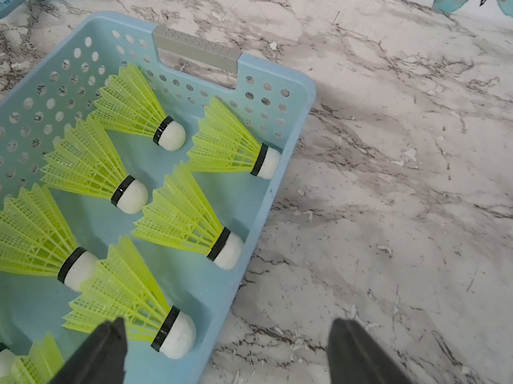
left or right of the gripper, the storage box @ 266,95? Aligning the TCP with the storage box @ 266,95 requires a shift to the right.
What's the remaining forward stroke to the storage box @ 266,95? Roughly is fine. To be level with the storage box @ 266,95, the gripper must still advance 0.20 m.
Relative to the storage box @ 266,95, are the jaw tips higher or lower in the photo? In the photo, the jaw tips appear lower than the storage box @ 266,95.
